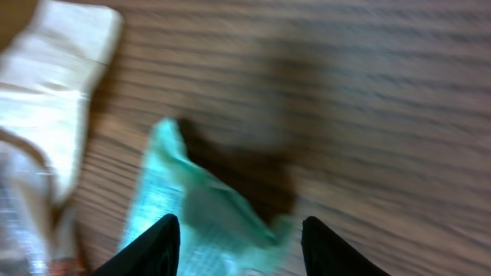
<question>The teal packet seen at [178, 191]: lateral and vertical shift needed to align the TCP? I need it in inches. Round it.</question>
<answer>left: 1 inch, up: 0 inches</answer>
